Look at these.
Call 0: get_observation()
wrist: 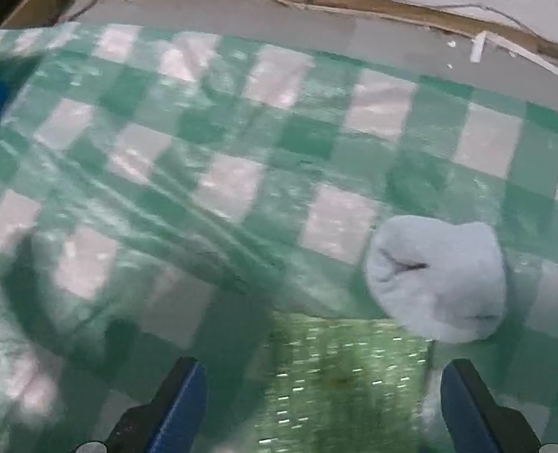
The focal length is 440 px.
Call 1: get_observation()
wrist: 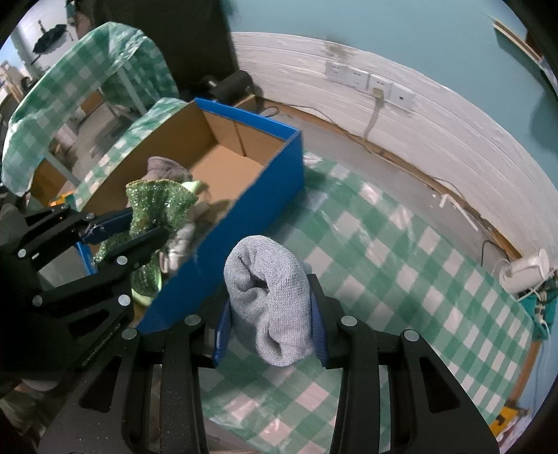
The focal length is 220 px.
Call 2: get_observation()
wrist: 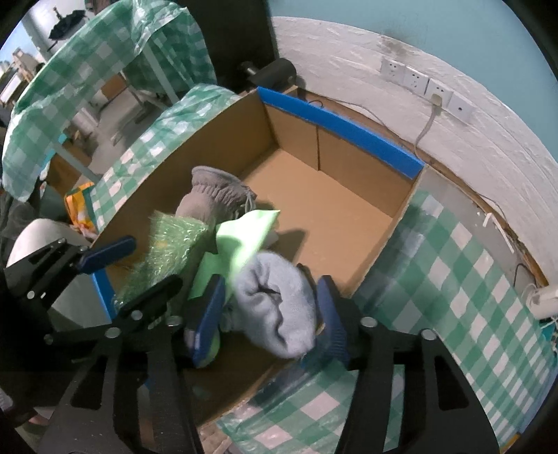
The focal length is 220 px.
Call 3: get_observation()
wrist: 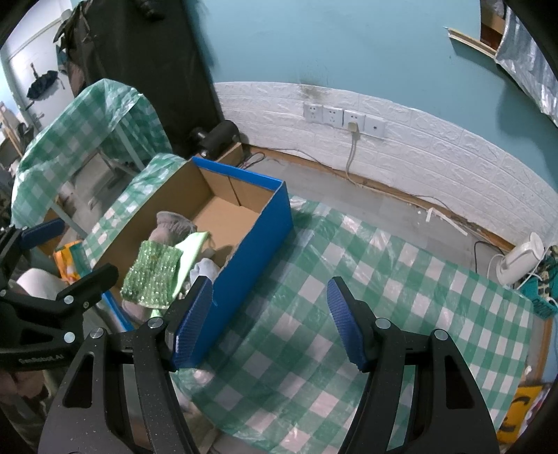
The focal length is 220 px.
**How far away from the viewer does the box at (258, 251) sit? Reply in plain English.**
0.304 m, roughly.

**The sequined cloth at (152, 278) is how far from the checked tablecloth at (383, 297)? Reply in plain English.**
Around 0.356 m, point to point.

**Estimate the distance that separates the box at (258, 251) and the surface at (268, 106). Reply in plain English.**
Looks like 0.797 m.

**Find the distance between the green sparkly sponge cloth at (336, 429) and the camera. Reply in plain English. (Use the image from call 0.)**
It's about 0.180 m away.

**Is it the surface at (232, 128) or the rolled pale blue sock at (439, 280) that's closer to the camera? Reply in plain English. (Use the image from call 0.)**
Pretty sure it's the rolled pale blue sock at (439, 280).

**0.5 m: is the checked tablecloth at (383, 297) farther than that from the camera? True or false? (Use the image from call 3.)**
false

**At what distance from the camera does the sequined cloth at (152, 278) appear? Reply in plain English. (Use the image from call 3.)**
Somewhere near 0.279 m.

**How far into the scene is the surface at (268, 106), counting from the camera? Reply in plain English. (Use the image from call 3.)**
The depth is 0.859 m.

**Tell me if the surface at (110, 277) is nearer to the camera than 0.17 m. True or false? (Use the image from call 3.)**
true

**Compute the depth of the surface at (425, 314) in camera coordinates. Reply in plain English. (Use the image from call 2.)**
Maybe 0.188 m.

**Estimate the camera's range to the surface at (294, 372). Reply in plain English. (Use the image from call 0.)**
Close to 0.192 m.

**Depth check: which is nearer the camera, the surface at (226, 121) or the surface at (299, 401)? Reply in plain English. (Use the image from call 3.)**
Looks like the surface at (299, 401).

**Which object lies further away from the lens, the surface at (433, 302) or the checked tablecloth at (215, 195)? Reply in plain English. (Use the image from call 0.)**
That's the checked tablecloth at (215, 195).

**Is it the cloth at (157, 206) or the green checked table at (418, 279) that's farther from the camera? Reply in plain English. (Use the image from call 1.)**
It's the green checked table.

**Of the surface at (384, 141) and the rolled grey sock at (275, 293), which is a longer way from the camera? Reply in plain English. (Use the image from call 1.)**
The surface at (384, 141), by depth.

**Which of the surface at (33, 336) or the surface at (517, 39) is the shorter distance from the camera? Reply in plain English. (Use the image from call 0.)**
The surface at (33, 336) is nearer.

